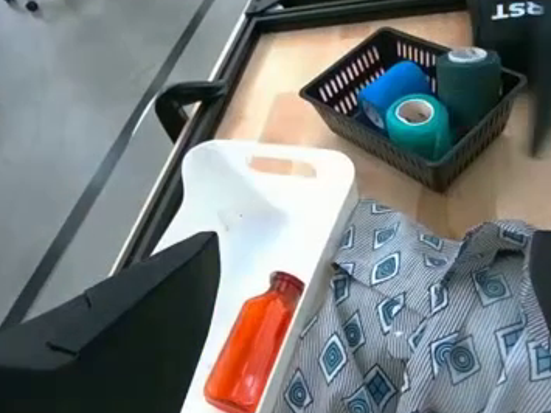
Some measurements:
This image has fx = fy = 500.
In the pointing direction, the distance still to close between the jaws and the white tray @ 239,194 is 26.9cm.
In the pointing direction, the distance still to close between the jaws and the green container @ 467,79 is 27.7cm.
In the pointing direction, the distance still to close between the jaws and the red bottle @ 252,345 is 15.0cm.
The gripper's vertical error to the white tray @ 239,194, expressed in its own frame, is 10.6cm down.
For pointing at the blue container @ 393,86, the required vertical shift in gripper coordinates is down.
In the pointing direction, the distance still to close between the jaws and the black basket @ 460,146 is 24.7cm.
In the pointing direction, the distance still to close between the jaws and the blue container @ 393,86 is 32.3cm.
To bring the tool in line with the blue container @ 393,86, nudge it right.
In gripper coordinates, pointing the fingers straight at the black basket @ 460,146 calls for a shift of 8.0cm to the right and 5.8cm down.
